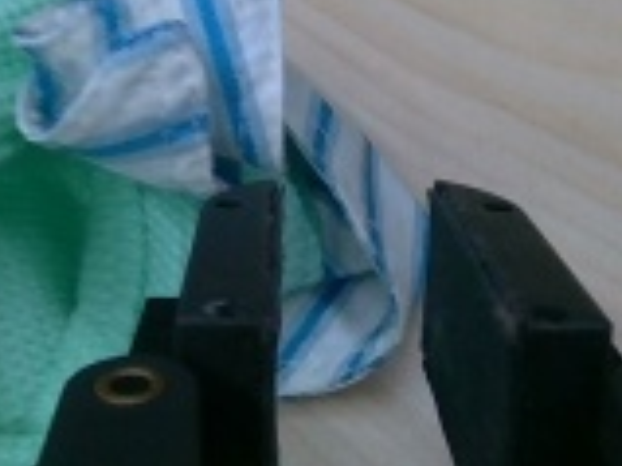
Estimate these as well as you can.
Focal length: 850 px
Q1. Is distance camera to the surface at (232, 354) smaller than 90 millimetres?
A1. yes

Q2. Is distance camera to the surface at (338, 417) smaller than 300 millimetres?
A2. yes

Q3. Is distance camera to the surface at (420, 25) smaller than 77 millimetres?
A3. no

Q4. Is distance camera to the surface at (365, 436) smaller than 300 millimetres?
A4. yes

